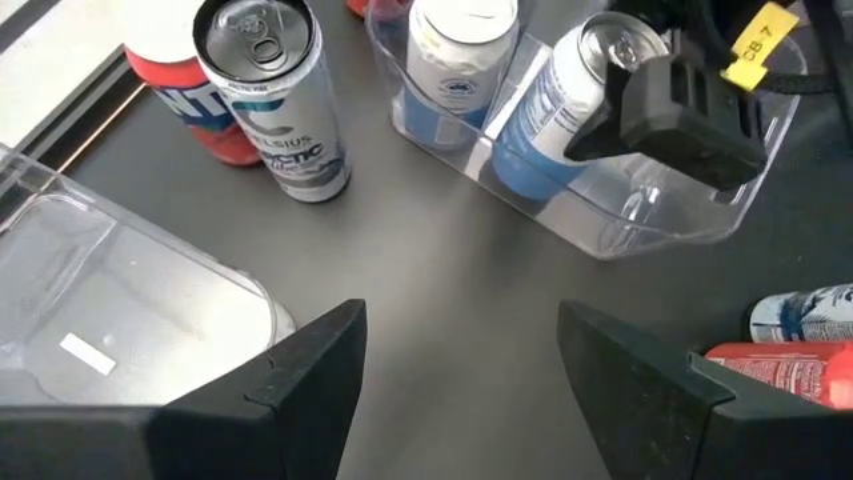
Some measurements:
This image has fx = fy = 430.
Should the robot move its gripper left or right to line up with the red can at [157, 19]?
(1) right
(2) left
2
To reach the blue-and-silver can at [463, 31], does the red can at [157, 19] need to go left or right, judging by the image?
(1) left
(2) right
2
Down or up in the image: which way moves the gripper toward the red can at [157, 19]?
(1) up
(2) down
1
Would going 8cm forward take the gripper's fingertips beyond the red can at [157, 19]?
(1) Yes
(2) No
2
